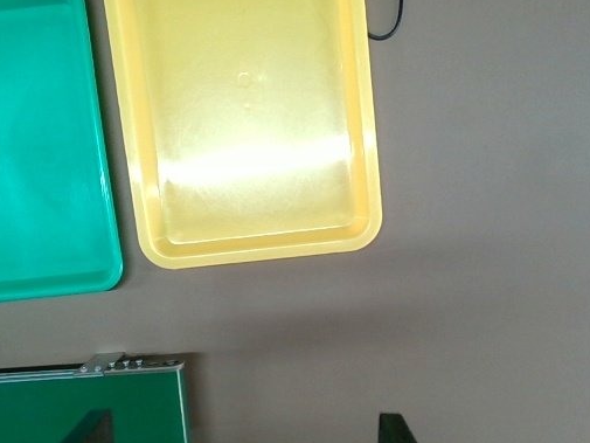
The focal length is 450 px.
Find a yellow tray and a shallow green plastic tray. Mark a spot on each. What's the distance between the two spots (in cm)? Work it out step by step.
Yellow tray: pixel (244, 70), depth ≈ 49.3 cm
Shallow green plastic tray: pixel (8, 203), depth ≈ 51.6 cm
Gap across the image ≈ 30.8 cm
Depth gap = 51.6 - 49.3 = 2.3 cm
Total distance = √(gap across the image² + depth gap²) = √(30.8² + 2.3²) = 30.9 cm
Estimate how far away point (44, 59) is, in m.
0.495
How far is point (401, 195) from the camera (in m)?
0.507
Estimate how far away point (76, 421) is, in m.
0.474
